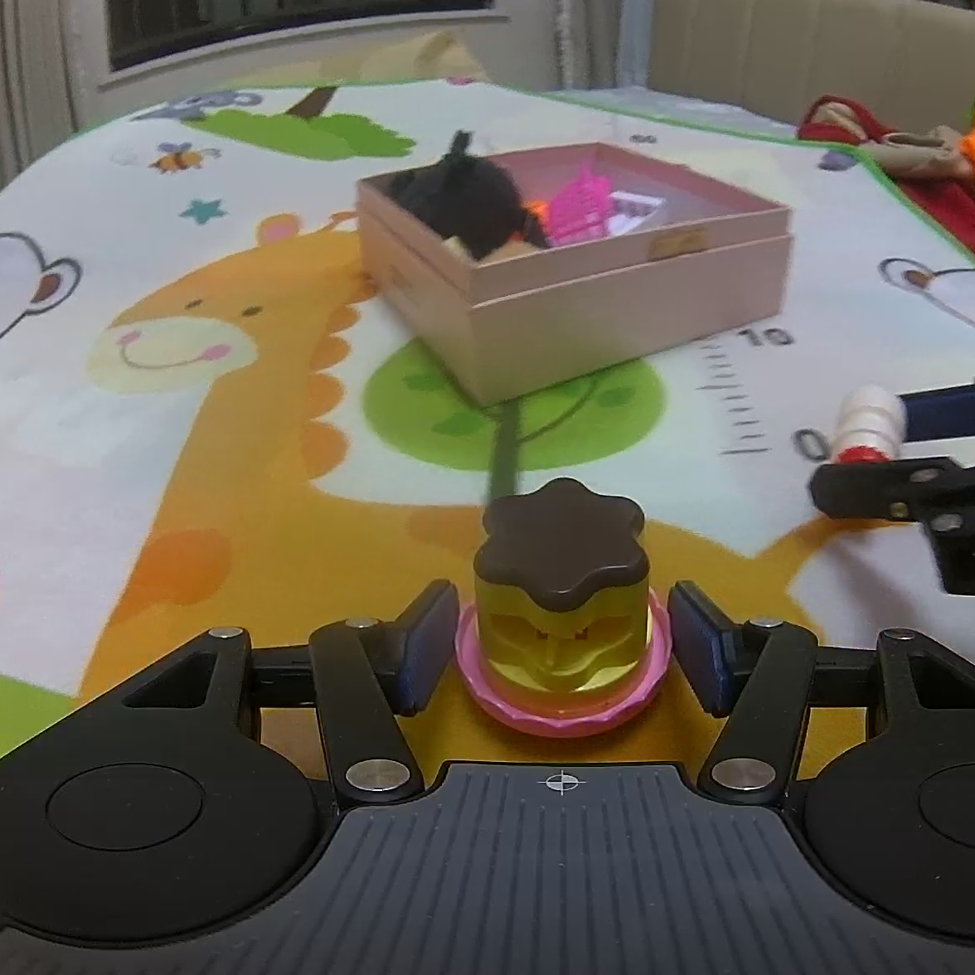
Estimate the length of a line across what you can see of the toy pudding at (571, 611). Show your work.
Physical size ≈ 5.4 cm
Edge pixels: (543, 734), (598, 494)
Size in the image = √((598 - 543)² + (734 - 494)²) = 246 px
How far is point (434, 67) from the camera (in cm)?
83.2
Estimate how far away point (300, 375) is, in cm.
28.9
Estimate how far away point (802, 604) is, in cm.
18.1
